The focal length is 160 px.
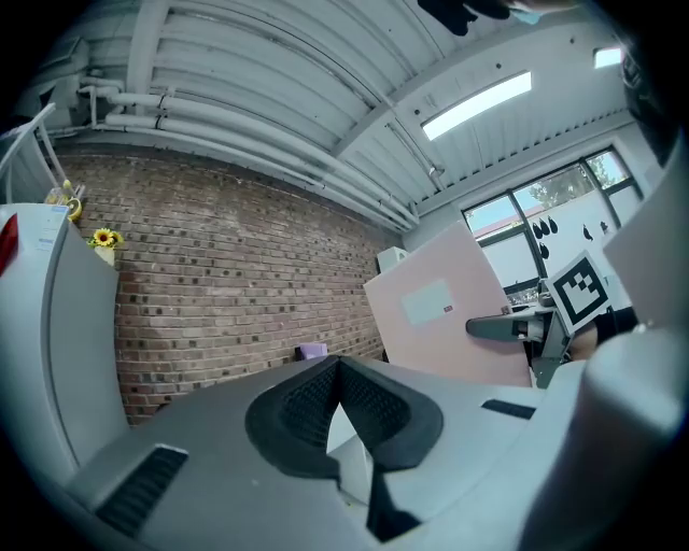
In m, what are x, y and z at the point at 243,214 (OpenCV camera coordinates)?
(-0.738, -0.456, 1.061)

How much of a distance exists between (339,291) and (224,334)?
3.270ft

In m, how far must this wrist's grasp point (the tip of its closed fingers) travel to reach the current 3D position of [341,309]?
1.381

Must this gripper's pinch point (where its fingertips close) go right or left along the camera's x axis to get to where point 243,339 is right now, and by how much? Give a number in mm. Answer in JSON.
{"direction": "left", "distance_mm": 603}

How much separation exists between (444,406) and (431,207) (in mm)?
3280

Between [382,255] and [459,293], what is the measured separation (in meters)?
1.857

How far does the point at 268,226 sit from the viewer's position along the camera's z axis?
118.7 cm

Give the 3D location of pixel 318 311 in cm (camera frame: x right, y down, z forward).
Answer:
(-20.0, 29.1, 128.4)

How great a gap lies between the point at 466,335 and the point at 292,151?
170.7 cm

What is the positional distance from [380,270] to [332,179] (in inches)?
47.61

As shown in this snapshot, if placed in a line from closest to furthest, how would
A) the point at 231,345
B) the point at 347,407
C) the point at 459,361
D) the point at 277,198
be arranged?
1. the point at 347,407
2. the point at 459,361
3. the point at 231,345
4. the point at 277,198

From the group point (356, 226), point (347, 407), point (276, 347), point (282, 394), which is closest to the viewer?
point (282, 394)

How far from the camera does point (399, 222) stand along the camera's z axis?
2.513 metres

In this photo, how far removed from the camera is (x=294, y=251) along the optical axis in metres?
1.291

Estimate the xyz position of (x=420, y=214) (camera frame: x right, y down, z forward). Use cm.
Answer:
(144.2, -113.9, 275.0)

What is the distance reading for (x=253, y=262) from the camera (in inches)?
40.68

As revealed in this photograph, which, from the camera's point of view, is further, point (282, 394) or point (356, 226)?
point (356, 226)

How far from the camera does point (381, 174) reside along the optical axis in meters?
1.980

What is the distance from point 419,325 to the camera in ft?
0.850

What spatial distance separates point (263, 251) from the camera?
110.1 centimetres

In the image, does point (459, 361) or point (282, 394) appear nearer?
point (282, 394)

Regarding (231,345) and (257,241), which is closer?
(231,345)

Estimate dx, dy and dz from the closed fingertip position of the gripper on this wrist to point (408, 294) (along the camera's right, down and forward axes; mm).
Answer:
(110, -20, 170)

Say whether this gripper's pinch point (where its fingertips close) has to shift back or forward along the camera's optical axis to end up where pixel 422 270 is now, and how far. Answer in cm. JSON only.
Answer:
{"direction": "forward", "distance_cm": 15.3}

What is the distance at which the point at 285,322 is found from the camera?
3.527ft

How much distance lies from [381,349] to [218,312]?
5.185 feet

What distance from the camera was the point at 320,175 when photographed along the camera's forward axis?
55.80 inches
